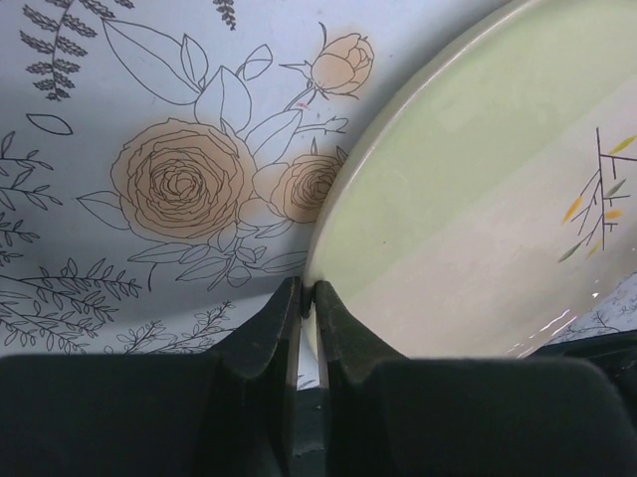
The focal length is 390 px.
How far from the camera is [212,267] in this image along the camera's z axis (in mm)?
136

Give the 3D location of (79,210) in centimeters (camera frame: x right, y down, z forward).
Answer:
(-6.5, -0.9, 10.8)

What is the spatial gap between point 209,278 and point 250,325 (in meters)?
0.05

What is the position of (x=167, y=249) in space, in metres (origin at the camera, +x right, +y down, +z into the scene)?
(-0.046, 0.002, 0.125)

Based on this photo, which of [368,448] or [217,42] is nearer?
[368,448]

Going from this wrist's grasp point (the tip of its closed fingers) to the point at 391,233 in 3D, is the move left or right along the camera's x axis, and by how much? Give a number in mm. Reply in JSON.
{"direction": "right", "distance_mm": 32}

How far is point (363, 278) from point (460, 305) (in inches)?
2.73

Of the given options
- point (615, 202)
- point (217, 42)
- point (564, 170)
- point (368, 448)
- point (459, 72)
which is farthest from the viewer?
point (615, 202)

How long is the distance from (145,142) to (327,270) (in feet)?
0.26

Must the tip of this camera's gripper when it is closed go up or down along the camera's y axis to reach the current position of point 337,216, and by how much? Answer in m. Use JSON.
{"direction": "up", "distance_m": 0.027}

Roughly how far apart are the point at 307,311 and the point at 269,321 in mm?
56

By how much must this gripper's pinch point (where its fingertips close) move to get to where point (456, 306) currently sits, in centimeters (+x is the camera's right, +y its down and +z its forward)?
(7.5, 1.5, 4.7)

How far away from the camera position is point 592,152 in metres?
0.16

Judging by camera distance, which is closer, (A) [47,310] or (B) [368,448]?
(B) [368,448]

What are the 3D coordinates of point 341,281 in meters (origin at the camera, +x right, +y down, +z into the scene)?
(0.012, 0.016, 0.155)

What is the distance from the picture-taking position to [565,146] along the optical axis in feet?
0.50

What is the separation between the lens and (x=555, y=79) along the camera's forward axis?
13.1 centimetres

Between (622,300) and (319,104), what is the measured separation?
299 millimetres

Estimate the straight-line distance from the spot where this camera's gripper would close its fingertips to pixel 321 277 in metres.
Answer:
0.007

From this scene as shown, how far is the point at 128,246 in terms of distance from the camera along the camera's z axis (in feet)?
0.39

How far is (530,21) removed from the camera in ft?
0.38

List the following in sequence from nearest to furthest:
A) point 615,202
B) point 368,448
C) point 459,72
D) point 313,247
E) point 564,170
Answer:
point 368,448
point 459,72
point 313,247
point 564,170
point 615,202

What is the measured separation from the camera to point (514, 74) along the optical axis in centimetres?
12.3

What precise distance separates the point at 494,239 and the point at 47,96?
0.558ft

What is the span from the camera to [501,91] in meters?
0.13

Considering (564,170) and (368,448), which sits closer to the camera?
(368,448)

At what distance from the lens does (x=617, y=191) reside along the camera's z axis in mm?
186
